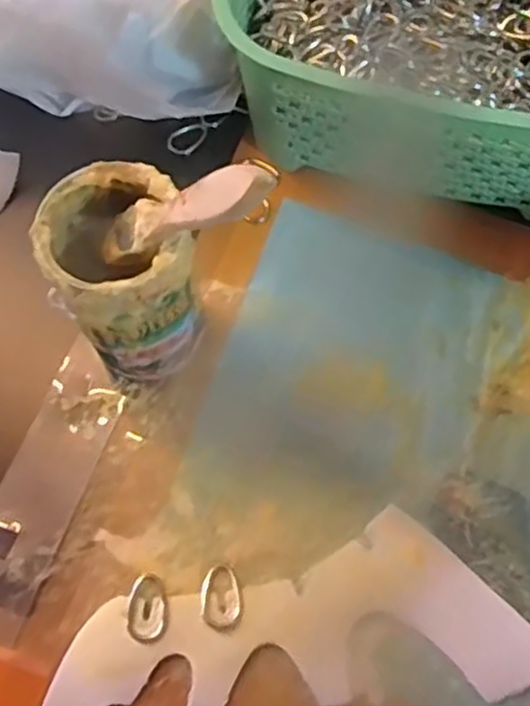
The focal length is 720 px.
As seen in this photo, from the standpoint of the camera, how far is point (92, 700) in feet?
1.187

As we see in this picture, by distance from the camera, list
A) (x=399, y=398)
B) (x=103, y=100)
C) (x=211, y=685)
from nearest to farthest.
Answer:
(x=211, y=685) → (x=399, y=398) → (x=103, y=100)

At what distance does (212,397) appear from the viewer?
413mm

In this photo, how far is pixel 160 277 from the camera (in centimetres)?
30.8

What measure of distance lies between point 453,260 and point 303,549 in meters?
0.192

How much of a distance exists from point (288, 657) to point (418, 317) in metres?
0.193

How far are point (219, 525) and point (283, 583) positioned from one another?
4.3 centimetres

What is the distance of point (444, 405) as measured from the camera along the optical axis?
40.7 centimetres

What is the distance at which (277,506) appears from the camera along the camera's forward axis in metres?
0.391

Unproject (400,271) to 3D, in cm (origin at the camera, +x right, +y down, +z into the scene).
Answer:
(8.4, -5.2, 43.7)

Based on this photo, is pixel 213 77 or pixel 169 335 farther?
pixel 213 77

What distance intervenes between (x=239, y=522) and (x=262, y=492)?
19 millimetres

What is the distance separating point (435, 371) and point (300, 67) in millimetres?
187

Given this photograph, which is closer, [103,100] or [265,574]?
[265,574]

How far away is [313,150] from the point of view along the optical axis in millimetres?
435

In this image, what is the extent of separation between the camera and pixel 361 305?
431 millimetres

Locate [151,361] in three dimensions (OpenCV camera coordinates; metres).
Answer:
(-0.059, 0.003, 0.385)

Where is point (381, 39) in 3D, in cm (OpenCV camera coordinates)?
(6.9, -18.5, 39.7)

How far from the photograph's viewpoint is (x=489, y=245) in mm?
443

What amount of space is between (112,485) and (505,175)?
0.917 ft

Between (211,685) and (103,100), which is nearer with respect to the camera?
(211,685)

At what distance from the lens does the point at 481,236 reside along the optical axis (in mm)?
444

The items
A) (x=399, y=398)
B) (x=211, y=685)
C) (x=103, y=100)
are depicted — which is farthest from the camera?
(x=103, y=100)
